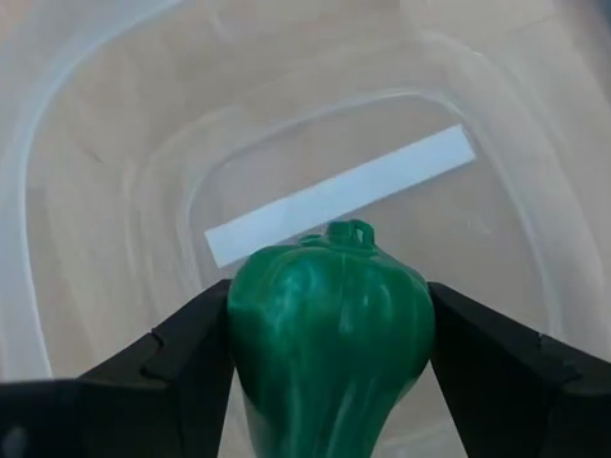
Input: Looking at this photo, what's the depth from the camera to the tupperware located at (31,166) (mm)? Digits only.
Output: 137
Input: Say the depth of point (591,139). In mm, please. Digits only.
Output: 127
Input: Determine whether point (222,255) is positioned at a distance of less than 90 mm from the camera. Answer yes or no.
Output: No
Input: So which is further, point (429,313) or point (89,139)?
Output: point (89,139)
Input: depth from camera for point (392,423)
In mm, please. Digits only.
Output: 121
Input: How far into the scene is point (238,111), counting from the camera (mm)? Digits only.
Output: 132
